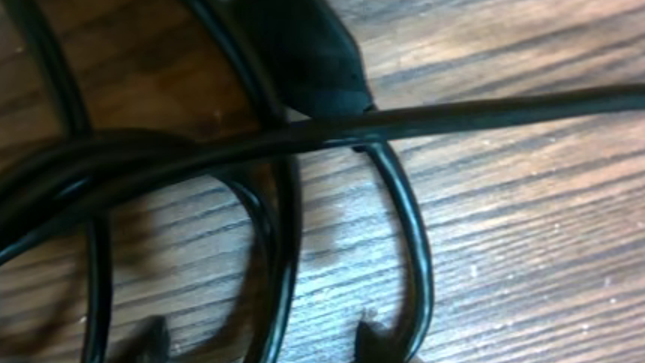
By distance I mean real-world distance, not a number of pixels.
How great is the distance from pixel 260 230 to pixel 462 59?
0.172ft

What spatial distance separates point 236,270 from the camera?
10.7cm

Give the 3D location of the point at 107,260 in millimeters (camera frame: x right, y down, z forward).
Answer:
(-45, 16, 98)

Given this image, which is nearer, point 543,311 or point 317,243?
point 317,243

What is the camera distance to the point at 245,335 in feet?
0.376

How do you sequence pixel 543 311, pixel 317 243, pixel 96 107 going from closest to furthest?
pixel 96 107 → pixel 317 243 → pixel 543 311

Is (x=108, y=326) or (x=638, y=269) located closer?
(x=108, y=326)

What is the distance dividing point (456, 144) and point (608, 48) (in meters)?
0.034

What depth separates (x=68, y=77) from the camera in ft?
0.270

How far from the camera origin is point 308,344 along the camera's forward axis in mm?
119

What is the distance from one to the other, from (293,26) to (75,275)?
0.069 meters

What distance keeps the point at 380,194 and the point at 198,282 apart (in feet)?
0.145

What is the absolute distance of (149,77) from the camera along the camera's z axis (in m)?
0.086

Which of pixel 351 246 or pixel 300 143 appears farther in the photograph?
pixel 351 246

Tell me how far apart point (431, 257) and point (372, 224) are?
17 millimetres

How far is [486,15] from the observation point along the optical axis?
0.093 metres

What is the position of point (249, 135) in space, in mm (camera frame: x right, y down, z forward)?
(-13, -8, 87)

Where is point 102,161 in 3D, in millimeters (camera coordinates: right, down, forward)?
(-39, -4, 82)

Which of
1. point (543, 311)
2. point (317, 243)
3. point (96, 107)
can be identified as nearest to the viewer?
point (96, 107)

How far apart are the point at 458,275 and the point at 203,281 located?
0.059 m

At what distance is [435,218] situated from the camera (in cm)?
11.0

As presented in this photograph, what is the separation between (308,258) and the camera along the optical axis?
0.109m

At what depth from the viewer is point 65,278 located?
0.327 feet
